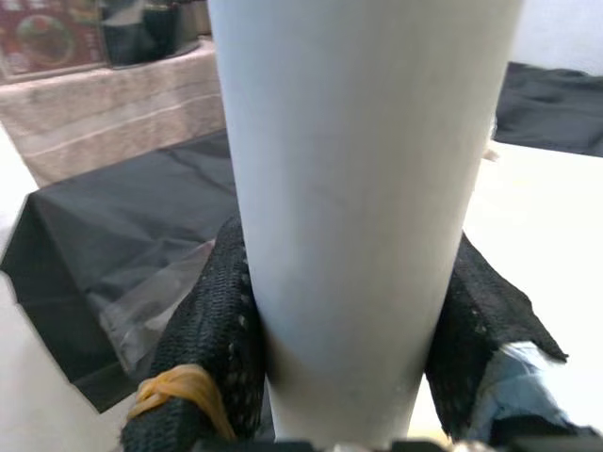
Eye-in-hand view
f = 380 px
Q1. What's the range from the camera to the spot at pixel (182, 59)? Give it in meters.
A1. 0.854m

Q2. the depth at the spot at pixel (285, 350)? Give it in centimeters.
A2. 6.5cm

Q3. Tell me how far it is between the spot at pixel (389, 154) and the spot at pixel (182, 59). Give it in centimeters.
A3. 92.1cm

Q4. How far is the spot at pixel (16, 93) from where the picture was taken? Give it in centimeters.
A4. 65.2cm

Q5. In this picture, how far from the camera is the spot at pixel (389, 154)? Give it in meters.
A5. 0.052m

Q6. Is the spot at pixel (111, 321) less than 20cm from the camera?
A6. Nope

